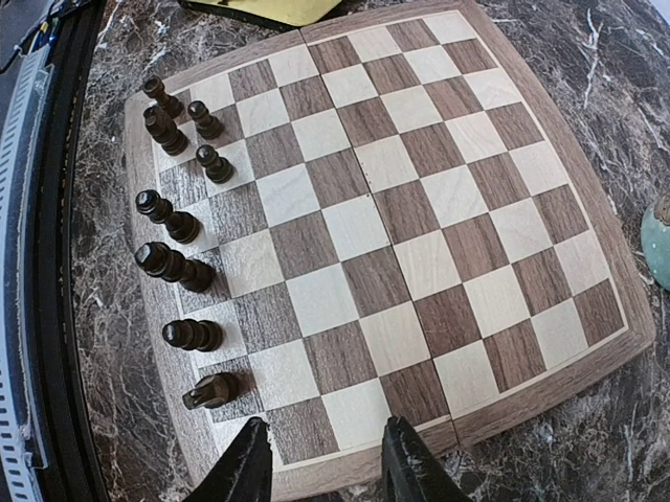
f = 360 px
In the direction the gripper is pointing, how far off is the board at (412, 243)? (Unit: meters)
0.104 m
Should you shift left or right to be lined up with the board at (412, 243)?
right
